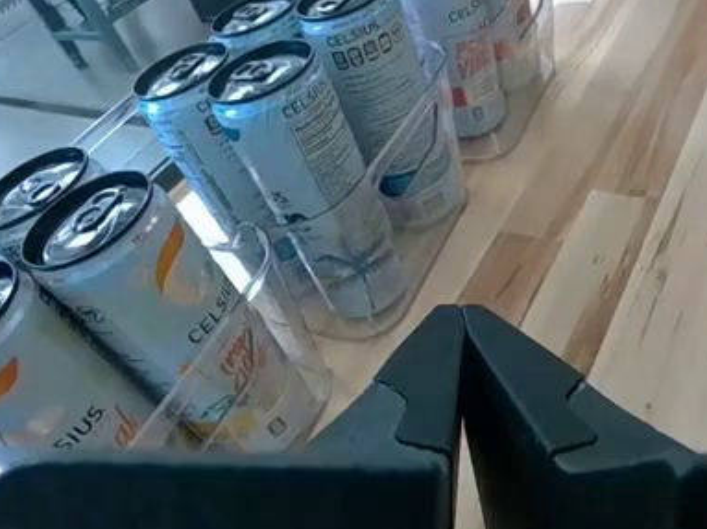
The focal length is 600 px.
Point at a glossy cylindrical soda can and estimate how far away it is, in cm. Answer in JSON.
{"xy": [119, 258], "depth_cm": 21.9}
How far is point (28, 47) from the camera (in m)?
4.074
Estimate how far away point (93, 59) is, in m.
3.641
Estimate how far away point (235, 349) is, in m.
0.268
